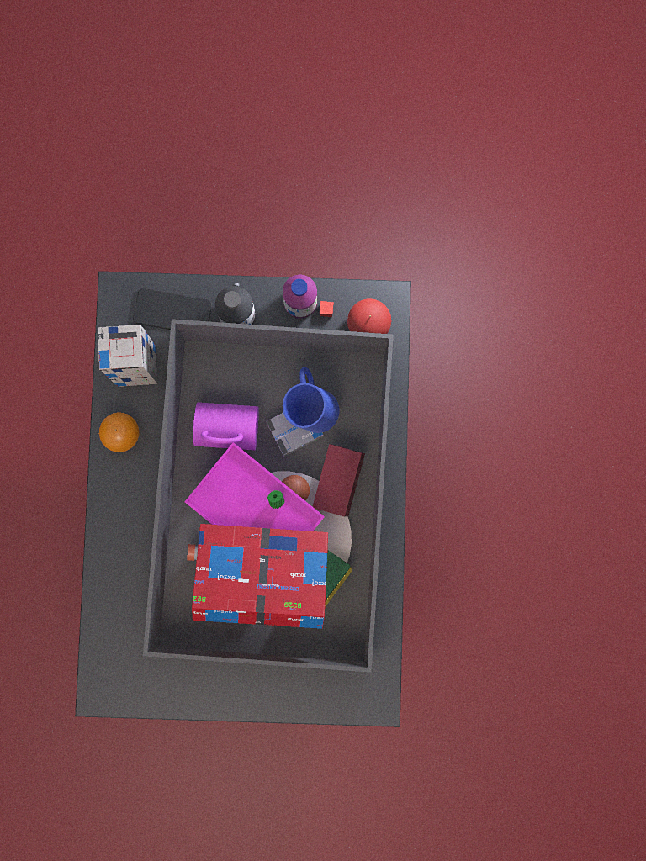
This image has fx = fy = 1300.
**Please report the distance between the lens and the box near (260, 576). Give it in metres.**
2.27

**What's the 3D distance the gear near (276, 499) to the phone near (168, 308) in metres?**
0.46

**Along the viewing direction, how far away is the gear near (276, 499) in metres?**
2.32

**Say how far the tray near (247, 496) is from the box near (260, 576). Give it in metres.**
0.16

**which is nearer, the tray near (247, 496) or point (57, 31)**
tray near (247, 496)

